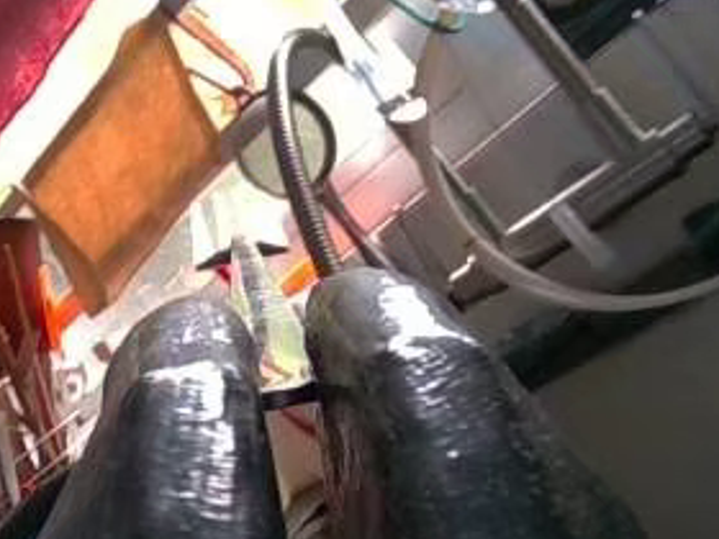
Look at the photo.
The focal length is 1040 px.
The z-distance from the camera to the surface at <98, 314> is 81.4 cm.
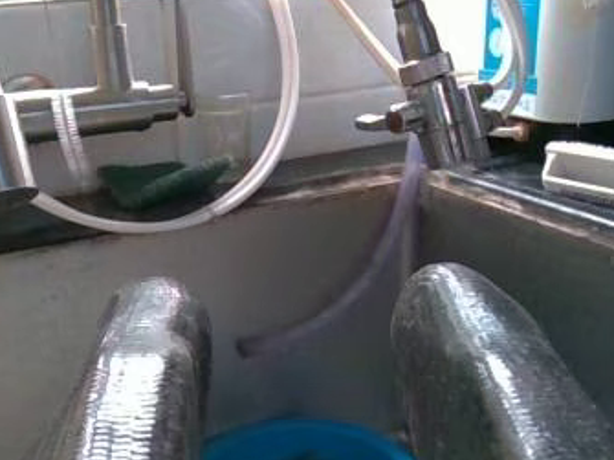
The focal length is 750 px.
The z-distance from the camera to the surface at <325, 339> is 52.6 cm.
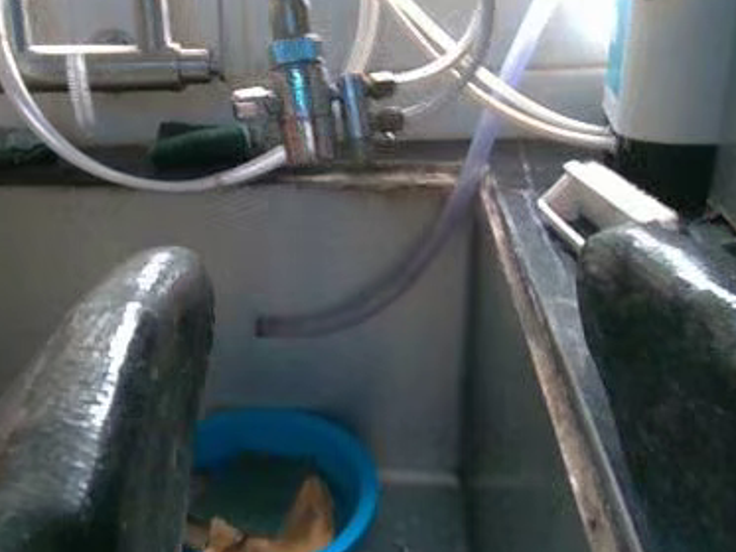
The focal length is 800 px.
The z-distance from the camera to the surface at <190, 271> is 8.9 cm.
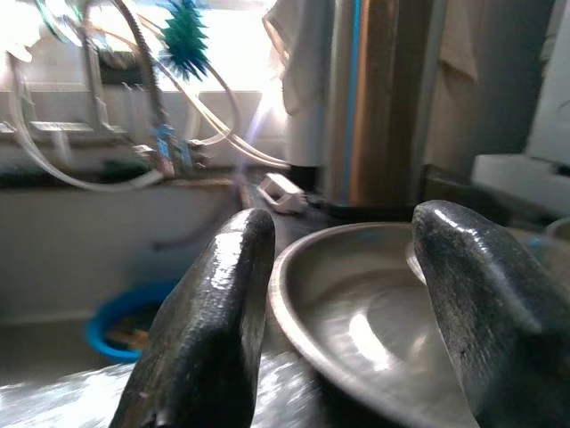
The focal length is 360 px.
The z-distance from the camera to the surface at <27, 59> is 48.0 cm.
